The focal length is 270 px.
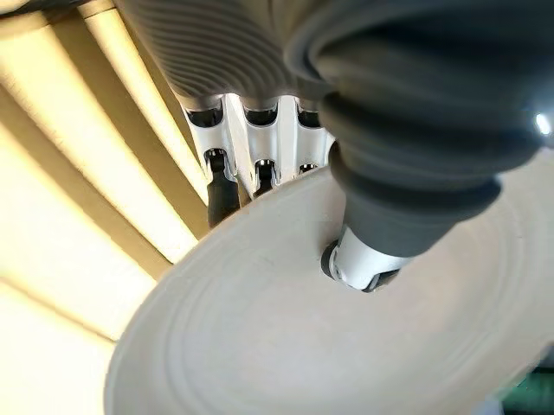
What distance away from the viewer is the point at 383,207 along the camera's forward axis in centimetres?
6.5

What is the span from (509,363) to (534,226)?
0.108 metres

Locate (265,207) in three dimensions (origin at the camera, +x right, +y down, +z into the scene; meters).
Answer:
(-0.005, -0.005, 0.082)

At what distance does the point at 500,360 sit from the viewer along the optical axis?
0.179m

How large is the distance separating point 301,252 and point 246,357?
0.071m

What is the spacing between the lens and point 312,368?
16.1 cm

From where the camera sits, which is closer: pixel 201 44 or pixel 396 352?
pixel 201 44

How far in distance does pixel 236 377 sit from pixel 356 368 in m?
0.077

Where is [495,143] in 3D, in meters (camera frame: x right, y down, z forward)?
(0.039, -0.015, 0.050)

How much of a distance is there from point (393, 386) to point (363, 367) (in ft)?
0.101

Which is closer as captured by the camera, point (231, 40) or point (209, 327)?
point (231, 40)

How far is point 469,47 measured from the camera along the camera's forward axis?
42 mm

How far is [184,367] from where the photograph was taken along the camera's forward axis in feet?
0.392

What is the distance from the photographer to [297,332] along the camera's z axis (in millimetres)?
144

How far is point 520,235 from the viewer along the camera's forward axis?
0.132m

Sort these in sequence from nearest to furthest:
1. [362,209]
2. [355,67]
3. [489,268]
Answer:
[355,67] < [362,209] < [489,268]

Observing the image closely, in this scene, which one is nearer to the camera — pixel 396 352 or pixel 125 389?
pixel 125 389

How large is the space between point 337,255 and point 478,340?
145 mm

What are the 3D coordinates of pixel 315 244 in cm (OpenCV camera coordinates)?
(1.3, 0.8, 10.5)

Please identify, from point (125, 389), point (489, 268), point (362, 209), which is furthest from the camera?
point (489, 268)

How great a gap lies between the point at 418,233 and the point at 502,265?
11.4cm

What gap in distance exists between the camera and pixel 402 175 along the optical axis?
59 mm

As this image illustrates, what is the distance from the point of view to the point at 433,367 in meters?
0.183
